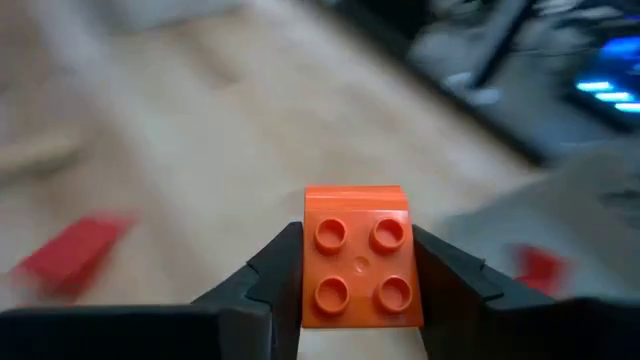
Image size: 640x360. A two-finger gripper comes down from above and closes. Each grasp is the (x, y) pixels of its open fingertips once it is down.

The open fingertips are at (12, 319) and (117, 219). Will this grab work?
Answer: No

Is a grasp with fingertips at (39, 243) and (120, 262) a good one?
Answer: Yes

